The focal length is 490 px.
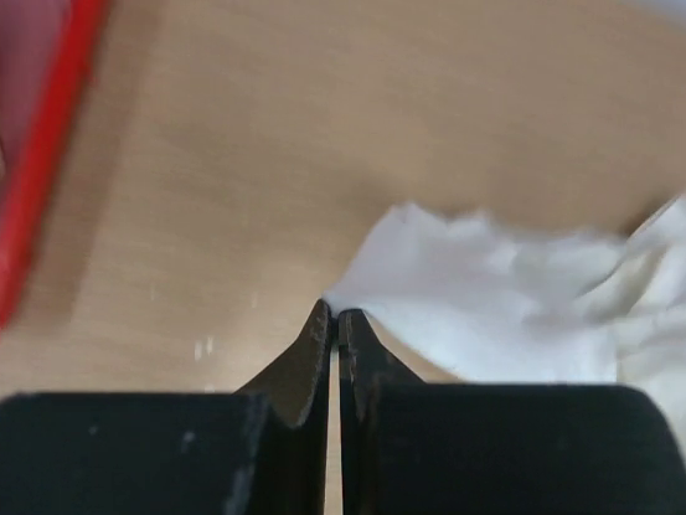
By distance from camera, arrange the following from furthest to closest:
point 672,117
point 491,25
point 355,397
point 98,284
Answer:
point 672,117, point 491,25, point 98,284, point 355,397

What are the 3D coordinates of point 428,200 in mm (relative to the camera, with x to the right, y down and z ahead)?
(81, -54, 458)

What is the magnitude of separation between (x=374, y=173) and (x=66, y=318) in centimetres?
28.5

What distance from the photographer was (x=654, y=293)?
0.484 m

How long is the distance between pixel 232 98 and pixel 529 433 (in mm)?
429

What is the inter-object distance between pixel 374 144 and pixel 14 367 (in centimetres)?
35.0

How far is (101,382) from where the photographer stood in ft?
1.296

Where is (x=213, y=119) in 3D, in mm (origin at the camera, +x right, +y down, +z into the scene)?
(-110, -118, 416)

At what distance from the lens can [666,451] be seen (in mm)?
32

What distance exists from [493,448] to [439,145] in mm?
453

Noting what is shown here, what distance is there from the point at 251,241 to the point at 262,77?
144 mm

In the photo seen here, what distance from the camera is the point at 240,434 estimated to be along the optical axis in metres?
0.033

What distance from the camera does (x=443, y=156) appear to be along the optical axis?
18.20 inches

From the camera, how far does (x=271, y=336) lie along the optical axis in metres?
0.425

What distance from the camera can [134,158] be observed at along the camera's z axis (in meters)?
0.402

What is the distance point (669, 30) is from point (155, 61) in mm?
536

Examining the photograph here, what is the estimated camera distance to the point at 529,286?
0.463m

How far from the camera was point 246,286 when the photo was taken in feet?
1.380

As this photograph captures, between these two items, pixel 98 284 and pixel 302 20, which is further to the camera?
pixel 302 20

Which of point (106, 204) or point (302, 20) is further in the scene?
point (302, 20)

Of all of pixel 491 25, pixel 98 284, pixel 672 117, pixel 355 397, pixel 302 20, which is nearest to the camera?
pixel 355 397

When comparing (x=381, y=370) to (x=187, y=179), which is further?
(x=187, y=179)

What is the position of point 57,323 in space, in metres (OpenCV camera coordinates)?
(-0.227, 0.052, 0.388)
